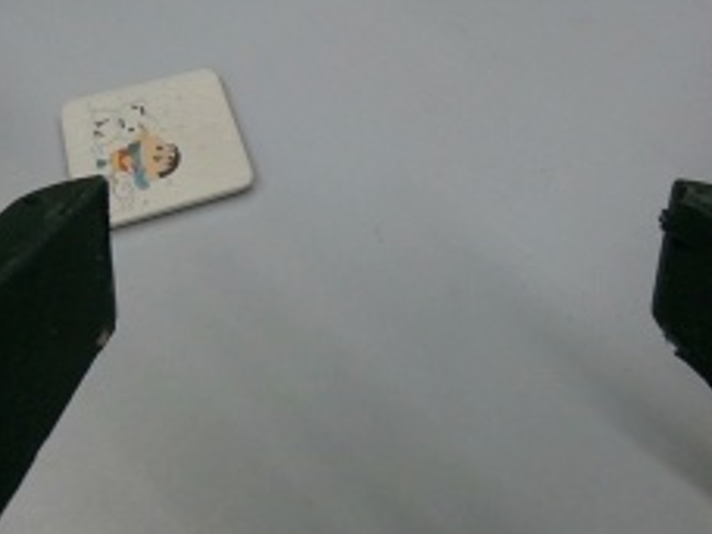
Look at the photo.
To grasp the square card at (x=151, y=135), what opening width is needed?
Just about 5.8cm.
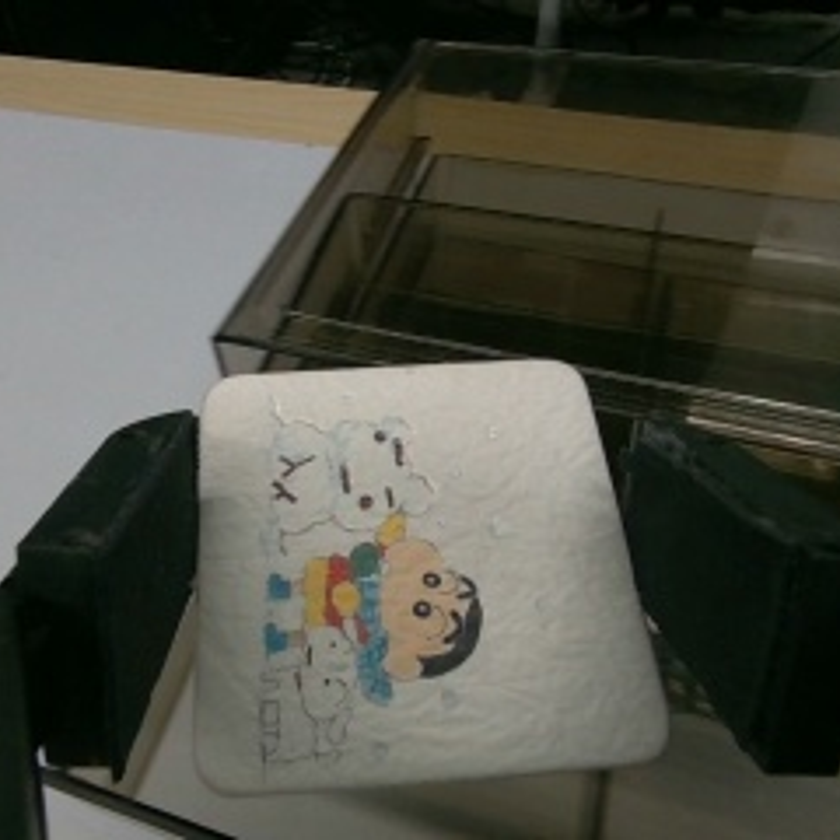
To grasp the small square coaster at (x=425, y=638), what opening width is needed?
Just about 5.0cm.
